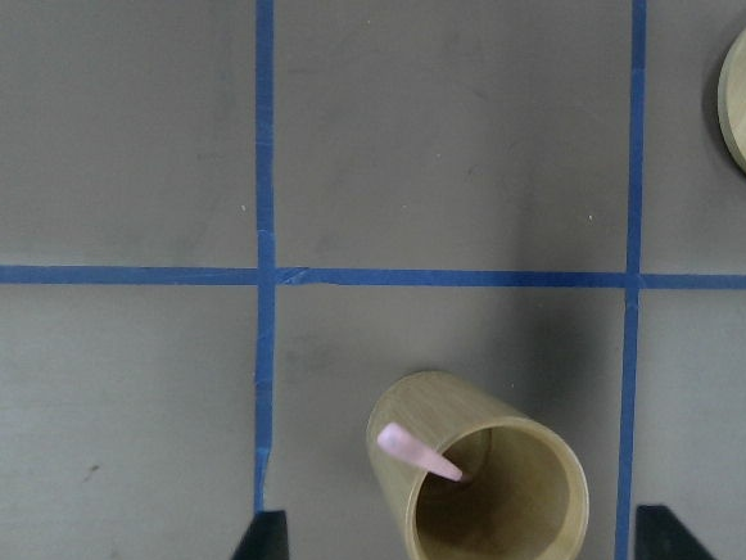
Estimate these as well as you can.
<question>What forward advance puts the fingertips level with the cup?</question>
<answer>around 13.1 centimeters</answer>
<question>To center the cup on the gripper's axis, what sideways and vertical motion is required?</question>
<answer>2.8 centimeters to the right, 7.2 centimeters down</answer>
